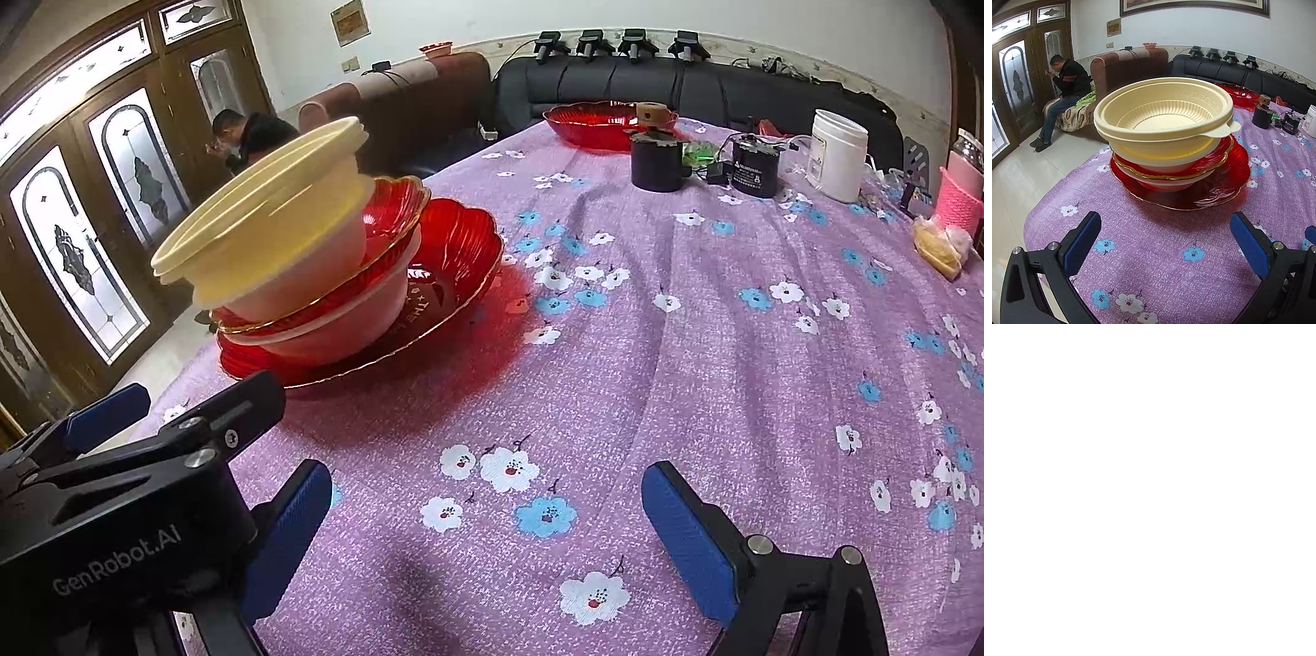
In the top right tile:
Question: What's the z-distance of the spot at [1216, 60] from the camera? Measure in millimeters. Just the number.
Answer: 1242

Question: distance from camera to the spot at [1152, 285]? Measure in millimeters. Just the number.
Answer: 120

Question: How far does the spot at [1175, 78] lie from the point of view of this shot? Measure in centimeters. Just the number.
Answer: 19.1

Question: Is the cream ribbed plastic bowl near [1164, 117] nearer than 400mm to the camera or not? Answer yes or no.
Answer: yes

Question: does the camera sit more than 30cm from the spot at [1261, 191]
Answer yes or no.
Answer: no

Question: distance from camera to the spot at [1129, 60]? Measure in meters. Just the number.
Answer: 1.138

